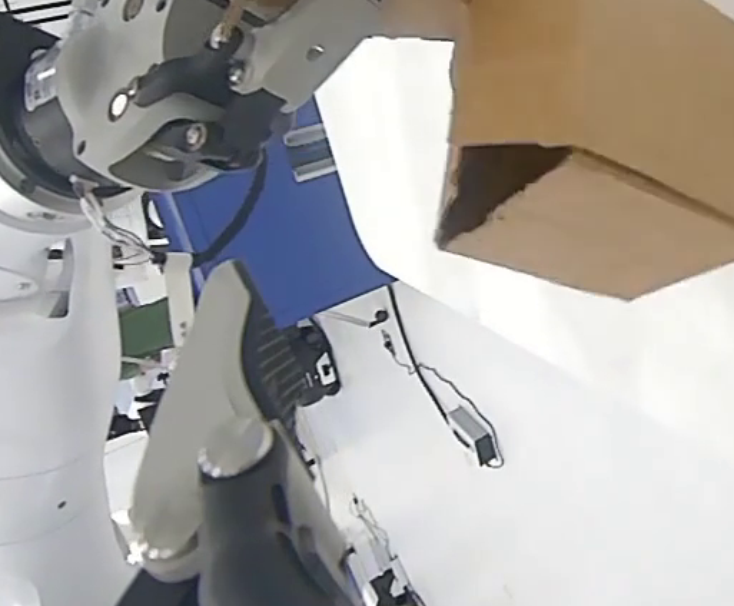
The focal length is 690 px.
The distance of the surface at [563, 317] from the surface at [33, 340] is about 28 cm.
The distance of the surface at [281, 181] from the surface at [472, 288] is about 91 cm.
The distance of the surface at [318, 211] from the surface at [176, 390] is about 134 cm.
